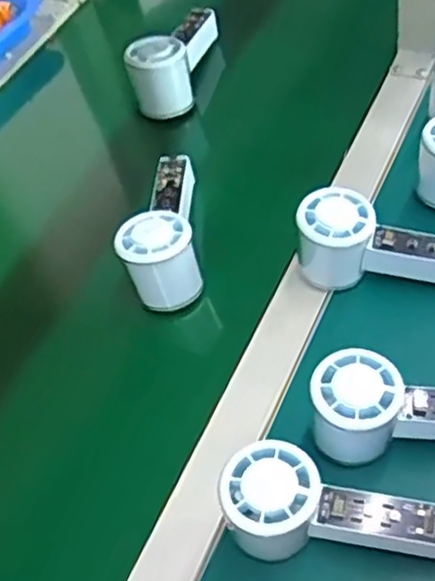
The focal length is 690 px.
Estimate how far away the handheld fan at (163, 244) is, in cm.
57.3
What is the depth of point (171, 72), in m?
0.680
